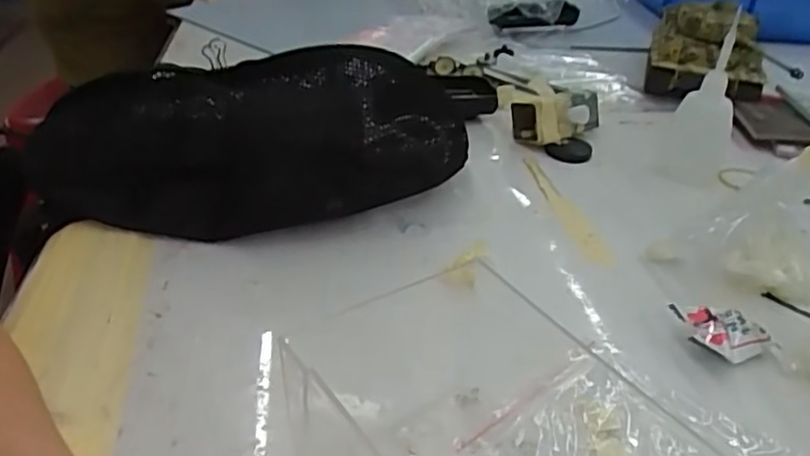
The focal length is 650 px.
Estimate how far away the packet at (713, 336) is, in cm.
32.6
